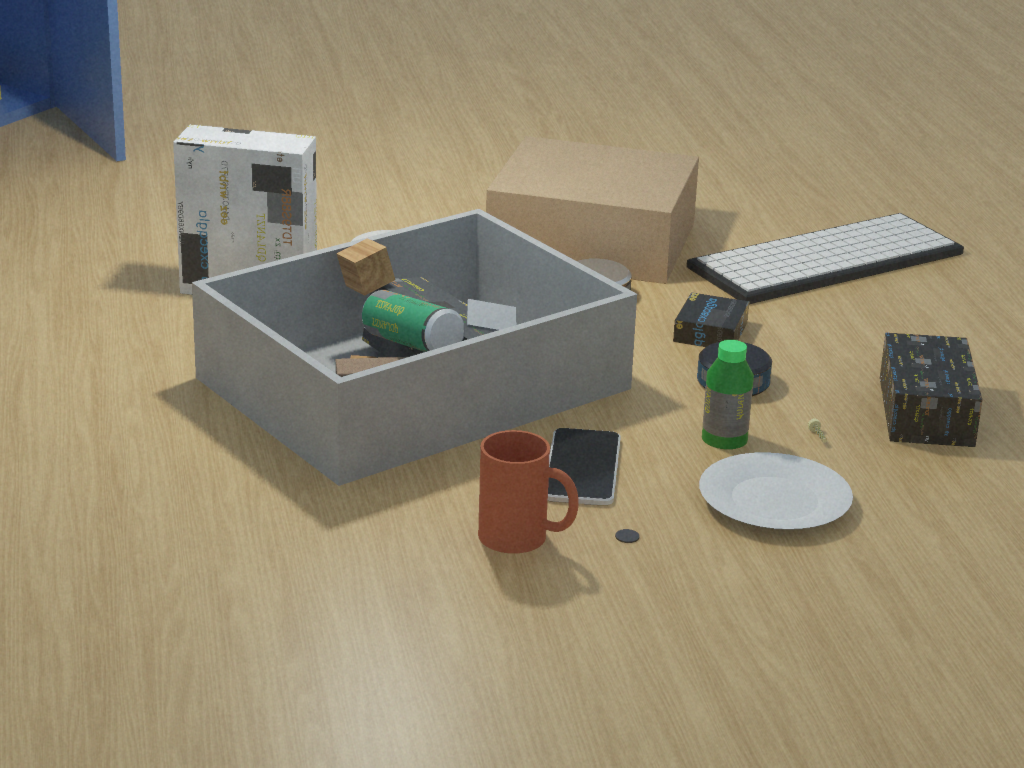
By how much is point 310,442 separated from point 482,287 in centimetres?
44.7

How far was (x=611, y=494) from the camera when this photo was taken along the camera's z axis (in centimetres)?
217.9

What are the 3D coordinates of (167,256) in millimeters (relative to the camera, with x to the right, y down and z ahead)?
(-445, -165, 2707)

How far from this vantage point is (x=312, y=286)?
2.444 meters

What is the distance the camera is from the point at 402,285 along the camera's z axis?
8.017ft

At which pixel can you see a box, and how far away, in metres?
(242, 199), 2.533 metres

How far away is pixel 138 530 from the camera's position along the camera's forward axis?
2102 mm

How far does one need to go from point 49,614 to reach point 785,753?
0.694 meters

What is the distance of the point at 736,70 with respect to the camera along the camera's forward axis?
11.331 ft

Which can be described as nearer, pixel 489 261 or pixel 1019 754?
pixel 1019 754

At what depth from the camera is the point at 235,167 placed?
8.255 ft

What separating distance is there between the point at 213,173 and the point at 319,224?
12.30 inches

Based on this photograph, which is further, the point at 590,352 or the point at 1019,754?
the point at 590,352

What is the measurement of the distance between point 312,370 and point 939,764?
766 millimetres

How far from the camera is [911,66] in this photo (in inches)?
137.85

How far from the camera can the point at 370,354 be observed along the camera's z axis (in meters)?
2.465

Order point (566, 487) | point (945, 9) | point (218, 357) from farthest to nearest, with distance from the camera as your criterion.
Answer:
point (945, 9) → point (218, 357) → point (566, 487)

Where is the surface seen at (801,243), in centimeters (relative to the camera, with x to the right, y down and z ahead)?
(38.2, -18.6, 276.9)
